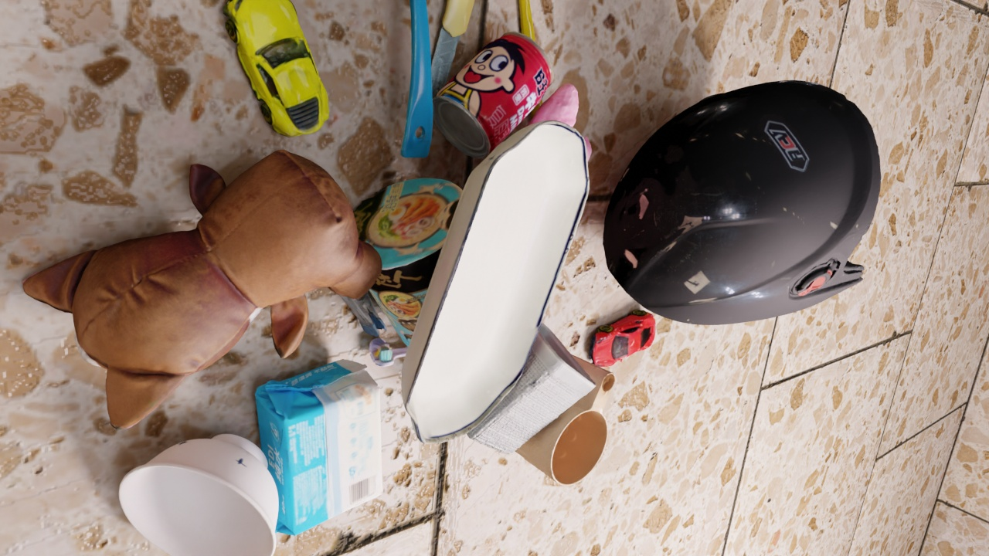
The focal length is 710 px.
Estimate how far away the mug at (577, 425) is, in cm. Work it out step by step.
Opposite edges: (608, 370), (546, 475)
Real size ≈ 12.8 cm
Apparent size = sqrt((608 - 546)^2 + (475 - 370)^2) = 122 px
Distance = focal length * real size / apparent size = 710 * 12.8 / 122 = 74.5 cm
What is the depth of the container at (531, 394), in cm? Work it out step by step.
Opposite edges: (555, 335), (482, 444)
Real size ≈ 12.7 cm
Apparent size = sqrt((555 - 482)^2 + (444 - 335)^2) = 131 px
Distance = focal length * real size / apparent size = 710 * 12.7 / 131 = 68.8 cm
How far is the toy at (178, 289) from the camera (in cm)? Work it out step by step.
Opposite edges: (90, 357), (344, 191)
Real size ≈ 20.1 cm
Apparent size = sqrt((344 - 90)^2 + (357 - 191)^2) = 303 px
Distance = focal length * real size / apparent size = 710 * 20.1 / 303 = 47.1 cm
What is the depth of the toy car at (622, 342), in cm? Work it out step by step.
Opposite edges: (589, 354), (655, 322)
Real size ≈ 8.8 cm
Apparent size = sqrt((655 - 589)^2 + (354 - 322)^2) = 73 px
Distance = focal length * real size / apparent size = 710 * 8.8 / 73 = 85.6 cm
